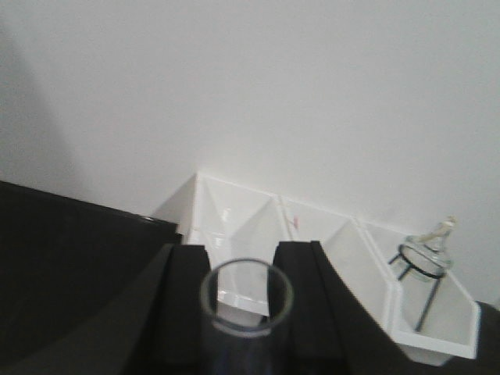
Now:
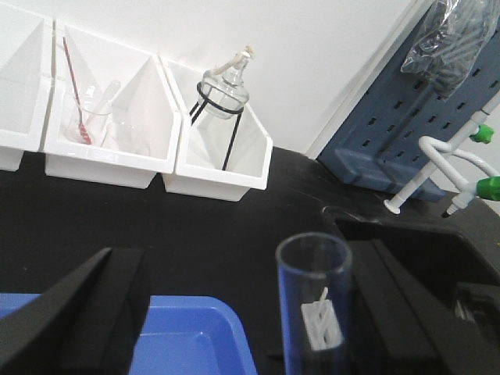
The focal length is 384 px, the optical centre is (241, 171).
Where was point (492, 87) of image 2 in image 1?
out of view
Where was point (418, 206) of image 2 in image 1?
out of view
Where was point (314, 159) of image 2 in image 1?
out of view
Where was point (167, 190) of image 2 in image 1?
hidden
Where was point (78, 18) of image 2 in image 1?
[295, 192]
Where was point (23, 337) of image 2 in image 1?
on the gripper
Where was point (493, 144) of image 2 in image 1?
out of view
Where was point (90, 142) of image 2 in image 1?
hidden
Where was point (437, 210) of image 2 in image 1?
out of view
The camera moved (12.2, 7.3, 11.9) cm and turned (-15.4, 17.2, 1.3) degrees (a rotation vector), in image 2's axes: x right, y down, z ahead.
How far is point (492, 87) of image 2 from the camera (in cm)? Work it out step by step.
In image 1: out of view, so can't triangulate
Depth by eye ~ 94.4 cm
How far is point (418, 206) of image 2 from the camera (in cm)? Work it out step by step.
In image 1: out of view, so can't triangulate
Depth by eye ~ 101.0 cm
